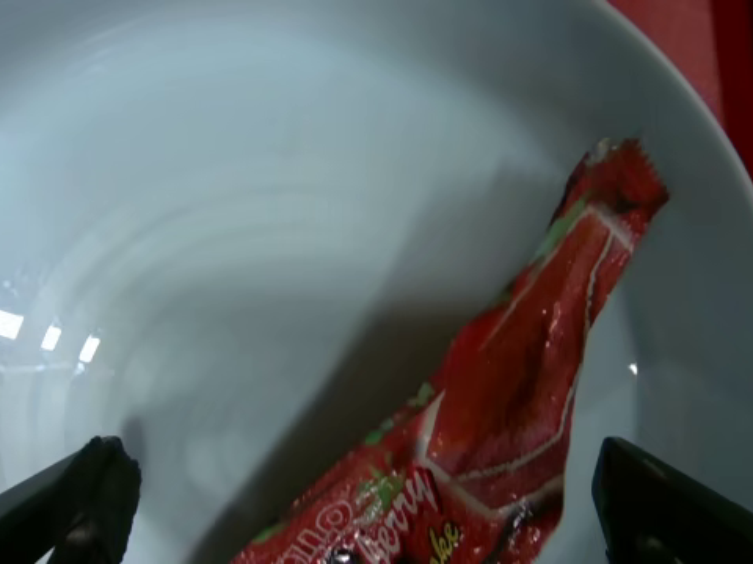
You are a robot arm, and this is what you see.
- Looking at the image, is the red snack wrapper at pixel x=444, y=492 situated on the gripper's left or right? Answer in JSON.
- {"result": "right"}
